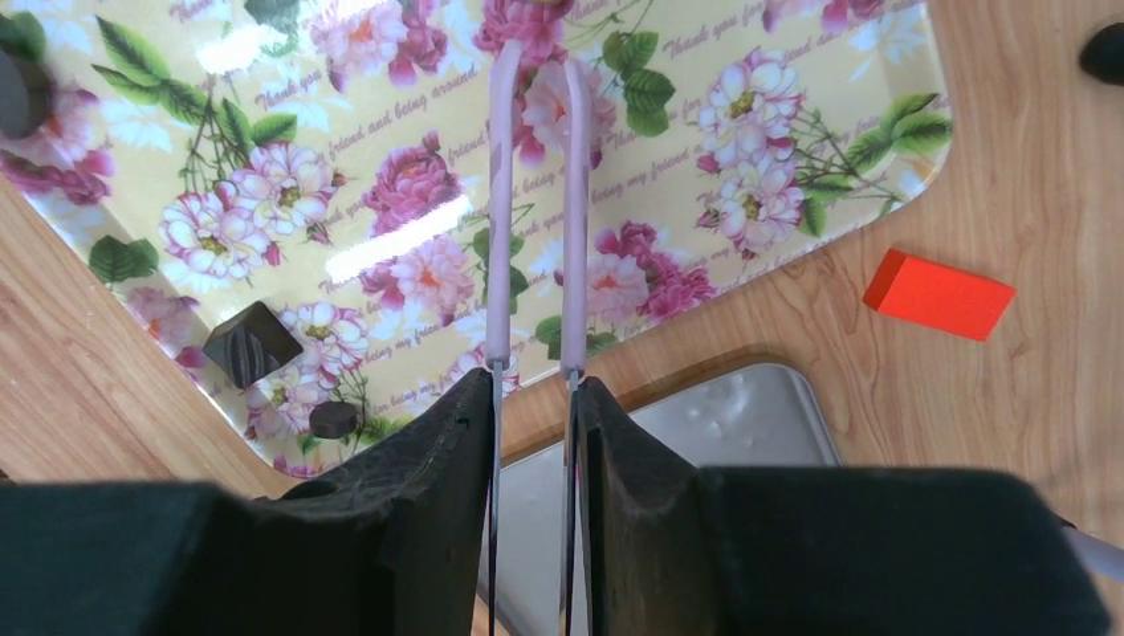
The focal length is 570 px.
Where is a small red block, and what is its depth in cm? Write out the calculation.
Location: (923, 292)
Opposite edges: (873, 276), (1001, 316)
Apparent size = √((1001 − 873)² + (316 − 276)²) = 134 px
Actual size ≈ 5.3 cm
Distance from the camera = focal length × actual size / apparent size = 570 × 5.3 / 134 = 22.5 cm
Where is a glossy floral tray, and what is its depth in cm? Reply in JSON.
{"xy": [251, 166], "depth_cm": 20.6}
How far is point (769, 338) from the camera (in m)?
0.24
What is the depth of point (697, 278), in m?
0.22
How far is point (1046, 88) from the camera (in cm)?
20.5
